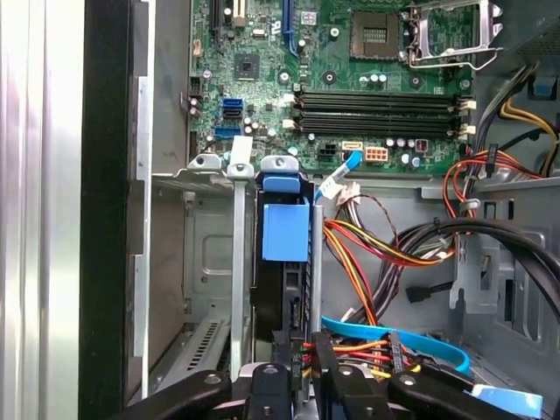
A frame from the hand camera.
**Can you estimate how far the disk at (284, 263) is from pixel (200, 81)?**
about 20 cm

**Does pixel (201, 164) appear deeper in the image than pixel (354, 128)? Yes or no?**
no

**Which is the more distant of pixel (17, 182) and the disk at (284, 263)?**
pixel (17, 182)

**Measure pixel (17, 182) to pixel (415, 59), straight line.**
about 38 cm

